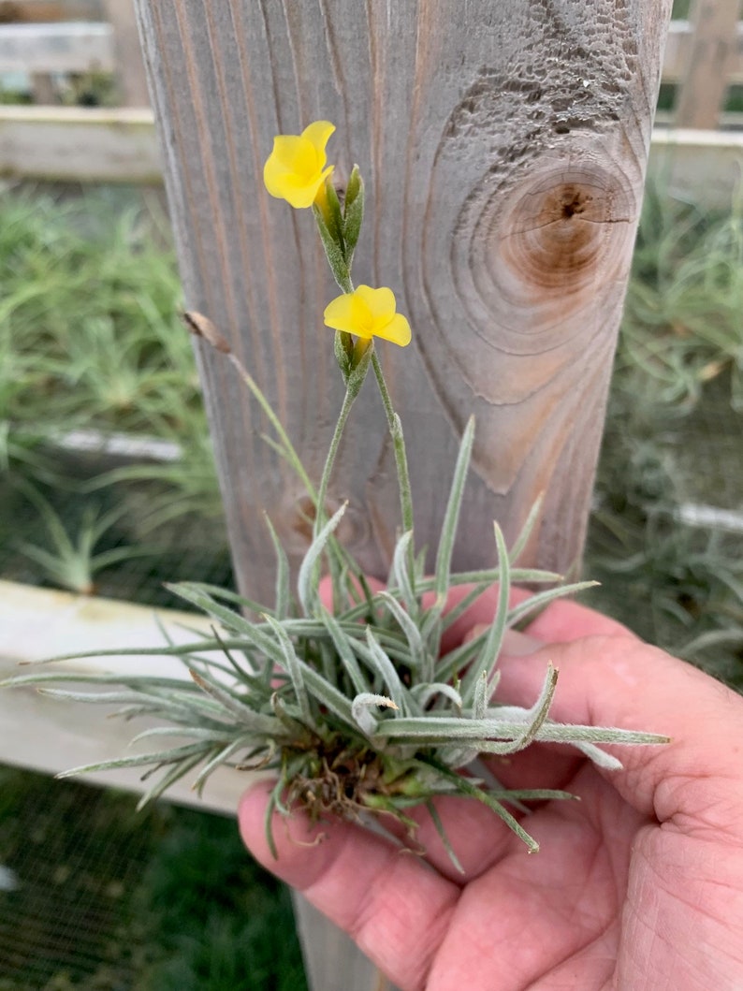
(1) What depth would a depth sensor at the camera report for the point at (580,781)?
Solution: About 23.9 cm.
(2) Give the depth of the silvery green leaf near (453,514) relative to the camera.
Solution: About 20.6 cm from the camera.
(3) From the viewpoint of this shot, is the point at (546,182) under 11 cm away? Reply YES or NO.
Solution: NO
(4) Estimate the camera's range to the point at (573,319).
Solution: Somewhere near 19.8 cm.
